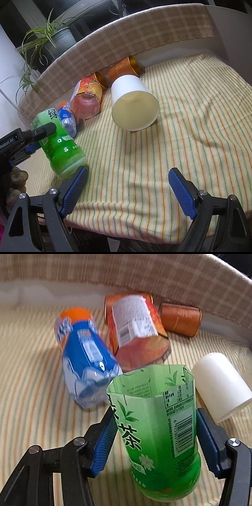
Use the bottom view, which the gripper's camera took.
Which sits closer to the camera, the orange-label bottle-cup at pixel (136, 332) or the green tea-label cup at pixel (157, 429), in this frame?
The green tea-label cup
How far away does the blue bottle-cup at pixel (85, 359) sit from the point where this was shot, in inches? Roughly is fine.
6 in
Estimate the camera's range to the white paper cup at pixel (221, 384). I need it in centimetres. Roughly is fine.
19 cm
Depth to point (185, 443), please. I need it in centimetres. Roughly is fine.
10 cm
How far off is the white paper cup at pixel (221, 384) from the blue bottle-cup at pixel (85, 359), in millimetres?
177 mm
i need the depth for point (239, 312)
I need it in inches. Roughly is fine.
13 in
